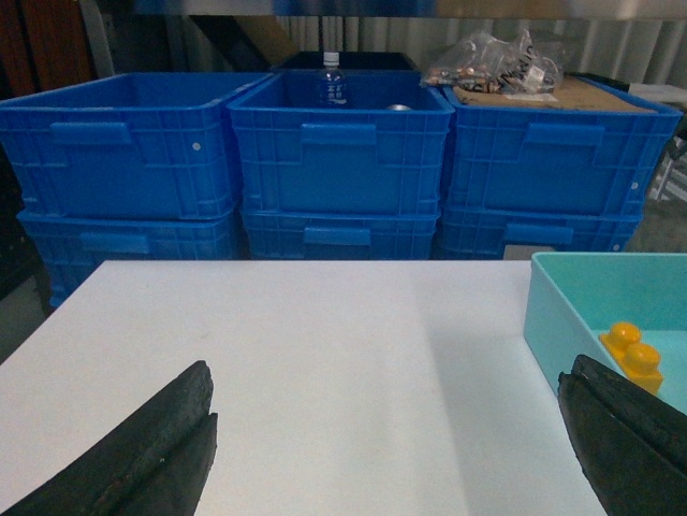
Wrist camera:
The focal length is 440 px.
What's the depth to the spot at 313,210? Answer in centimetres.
About 66.8 cm

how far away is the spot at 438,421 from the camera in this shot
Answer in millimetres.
About 393 mm

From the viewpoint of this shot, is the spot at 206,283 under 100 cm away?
Yes

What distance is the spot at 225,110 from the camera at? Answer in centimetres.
About 60.3 cm

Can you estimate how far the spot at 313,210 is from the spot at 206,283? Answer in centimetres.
About 19.3 cm

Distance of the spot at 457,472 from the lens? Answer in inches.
About 13.7 in

